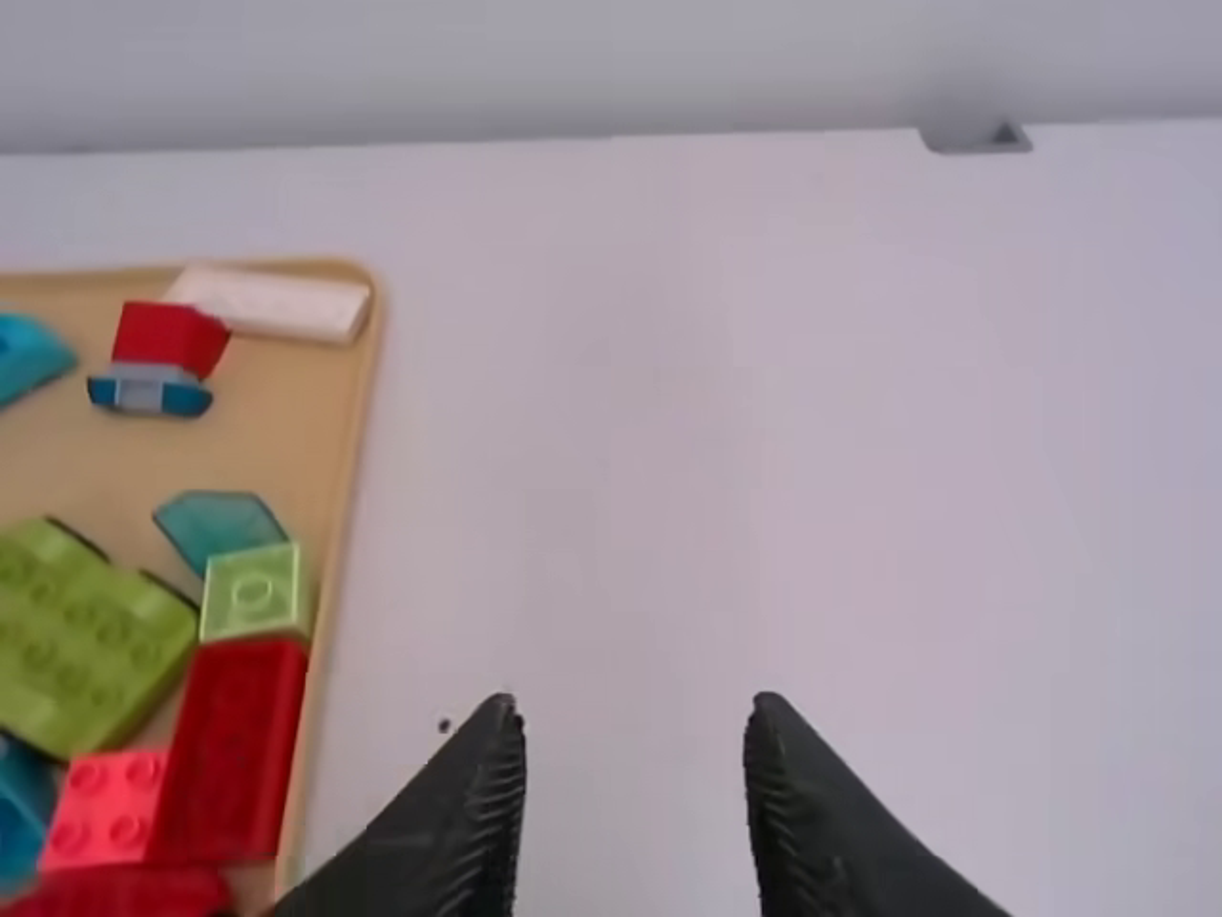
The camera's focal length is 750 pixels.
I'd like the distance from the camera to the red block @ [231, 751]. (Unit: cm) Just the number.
23
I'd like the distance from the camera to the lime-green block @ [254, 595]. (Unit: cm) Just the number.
26
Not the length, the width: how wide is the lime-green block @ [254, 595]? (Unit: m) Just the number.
0.03
